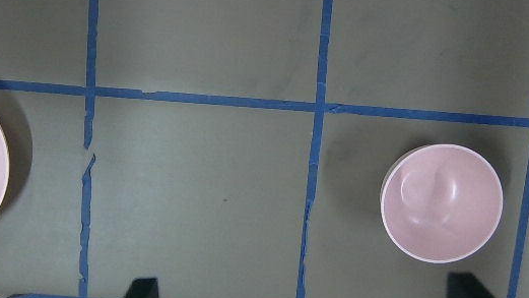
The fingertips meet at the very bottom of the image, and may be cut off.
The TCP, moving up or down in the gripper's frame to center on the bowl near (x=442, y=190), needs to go 5.9 centimetres down.
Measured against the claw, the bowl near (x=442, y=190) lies right.
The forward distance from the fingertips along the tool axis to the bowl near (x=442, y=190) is 34.7 centimetres.
